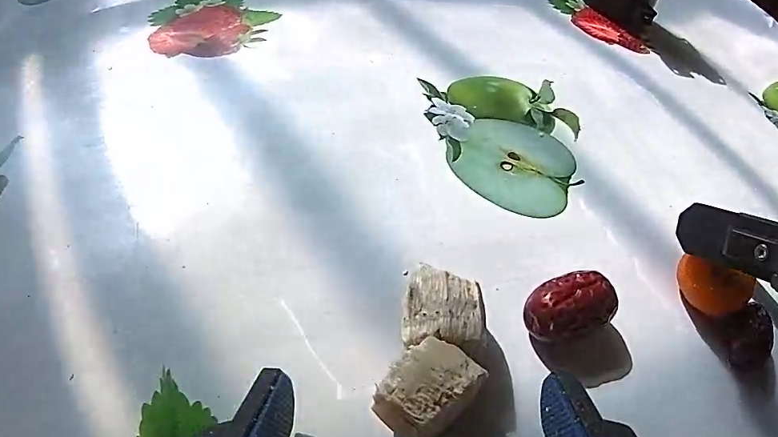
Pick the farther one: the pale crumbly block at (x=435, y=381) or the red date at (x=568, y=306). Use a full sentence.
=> From the camera's viewpoint, the farther of the pale crumbly block at (x=435, y=381) and the red date at (x=568, y=306) is the red date.
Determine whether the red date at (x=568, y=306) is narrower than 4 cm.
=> yes
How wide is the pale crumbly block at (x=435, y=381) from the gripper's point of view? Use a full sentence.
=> Width-wise, the pale crumbly block at (x=435, y=381) comes in at 2.6 cm.
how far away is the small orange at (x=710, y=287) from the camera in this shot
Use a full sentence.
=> The camera sees the small orange at (x=710, y=287) at a depth of 15.8 cm.
